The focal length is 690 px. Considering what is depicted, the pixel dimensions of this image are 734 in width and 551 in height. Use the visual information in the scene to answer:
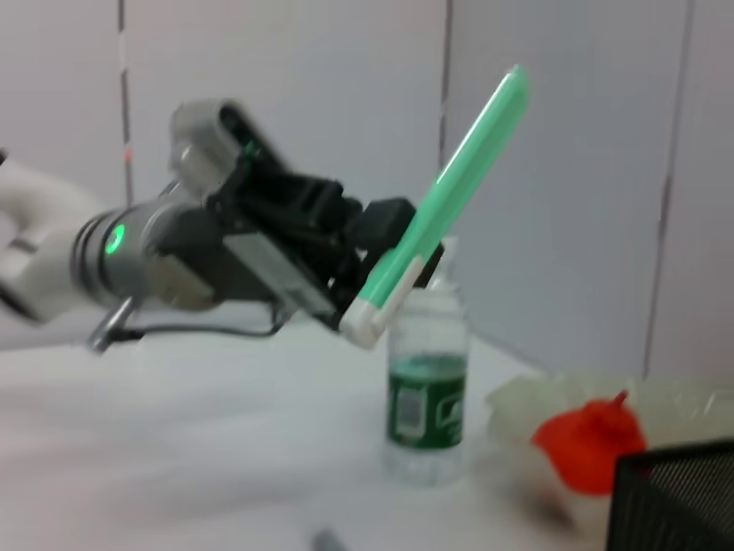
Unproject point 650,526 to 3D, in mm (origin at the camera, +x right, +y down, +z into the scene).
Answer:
(119, 107, 303)

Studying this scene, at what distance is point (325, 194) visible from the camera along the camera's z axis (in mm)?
340

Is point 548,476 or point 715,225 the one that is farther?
point 715,225

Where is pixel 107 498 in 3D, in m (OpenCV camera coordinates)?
(-0.187, 0.155, 0.490)

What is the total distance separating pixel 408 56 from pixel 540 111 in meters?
0.233

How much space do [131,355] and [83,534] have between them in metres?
0.363

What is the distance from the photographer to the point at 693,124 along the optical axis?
22.38 inches

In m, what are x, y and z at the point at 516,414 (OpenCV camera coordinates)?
(0.111, 0.107, 0.543)

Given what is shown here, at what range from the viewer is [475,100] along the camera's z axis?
87.3 cm

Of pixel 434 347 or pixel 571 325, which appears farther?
pixel 571 325

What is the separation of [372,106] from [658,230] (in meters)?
0.429

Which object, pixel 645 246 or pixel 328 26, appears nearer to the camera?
pixel 645 246

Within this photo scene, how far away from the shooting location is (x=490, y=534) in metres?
0.460

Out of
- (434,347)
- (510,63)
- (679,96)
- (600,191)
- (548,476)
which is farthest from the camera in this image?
(510,63)

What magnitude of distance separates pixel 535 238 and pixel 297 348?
1.000 feet

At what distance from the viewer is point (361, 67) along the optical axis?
35.01 inches

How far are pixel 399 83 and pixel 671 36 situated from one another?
1.297 ft

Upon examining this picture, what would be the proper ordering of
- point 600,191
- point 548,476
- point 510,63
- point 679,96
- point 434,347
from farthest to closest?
point 510,63, point 600,191, point 679,96, point 434,347, point 548,476

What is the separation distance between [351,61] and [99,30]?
29.5cm

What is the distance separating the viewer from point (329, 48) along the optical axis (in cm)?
86.9

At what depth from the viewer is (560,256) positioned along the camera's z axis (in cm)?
73.6

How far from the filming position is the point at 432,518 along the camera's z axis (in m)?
0.475

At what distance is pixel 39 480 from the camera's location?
510 mm
